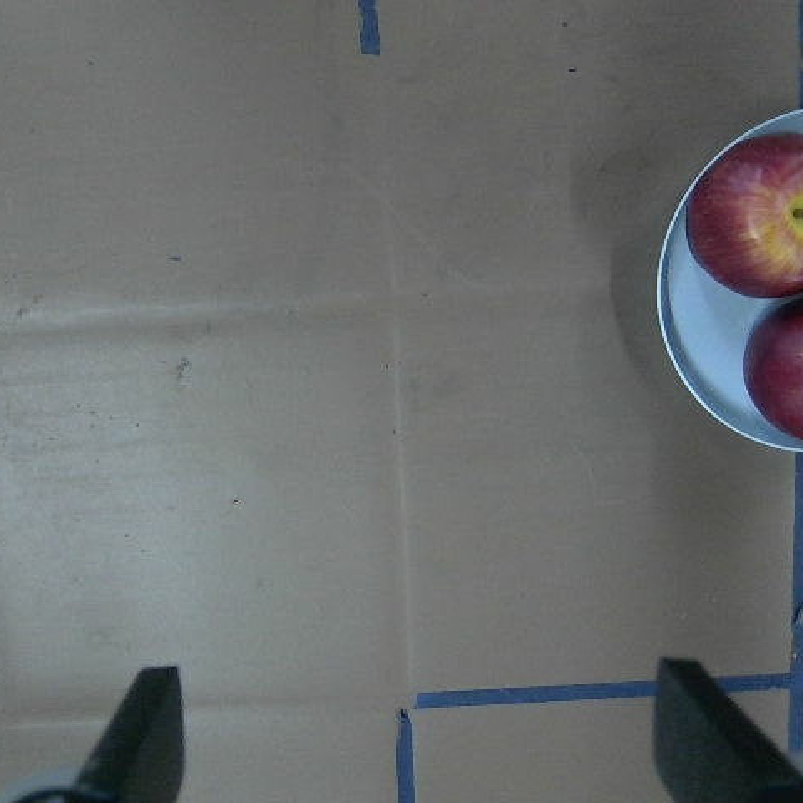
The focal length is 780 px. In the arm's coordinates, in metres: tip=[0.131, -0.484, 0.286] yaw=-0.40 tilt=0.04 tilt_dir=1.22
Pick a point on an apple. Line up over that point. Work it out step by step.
Apple: at (778, 209)
Where the gripper would land: (383, 472)
Offset right in the picture ≈ 0.182 m
Offset up in the picture ≈ 0.129 m
Picture right, in the arm's axes = (cos(yaw), sin(yaw)) = (cos(-0.40), sin(-0.40)) = (0.921, -0.389)
Picture up, in the arm's axes = (-sin(yaw), cos(yaw)) = (0.389, 0.921)
Move = offset right × picture right + offset up × picture up = 0.182 × (0.921, -0.389) + 0.129 × (0.389, 0.921) = (0.218, 0.048) m
New position = tip + move = (0.131, -0.484) + (0.218, 0.048) = (0.349, -0.436) m
Distance to move = √(0.218² + 0.048²) = 0.223 m
Already lined up (within 0.02 m)? 0.223 ≥ 0.02, so no
